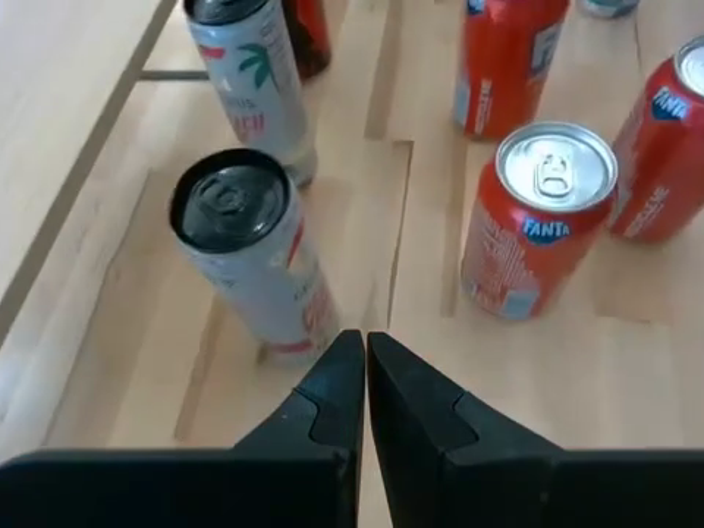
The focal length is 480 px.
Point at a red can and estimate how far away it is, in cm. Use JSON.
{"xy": [511, 27], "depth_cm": 29.7}
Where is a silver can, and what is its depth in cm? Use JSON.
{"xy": [236, 28], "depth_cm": 26.5}
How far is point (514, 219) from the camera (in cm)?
22.7
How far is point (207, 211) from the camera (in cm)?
20.2
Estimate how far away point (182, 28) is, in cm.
52.5
